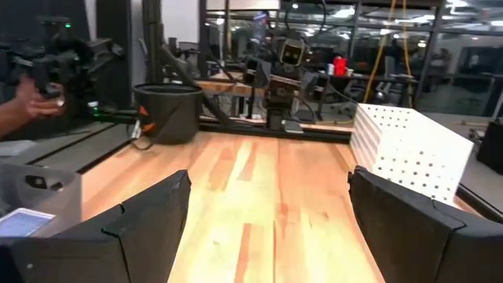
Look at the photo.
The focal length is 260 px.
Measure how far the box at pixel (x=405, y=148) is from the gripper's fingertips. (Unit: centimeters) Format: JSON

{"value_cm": 42.6}

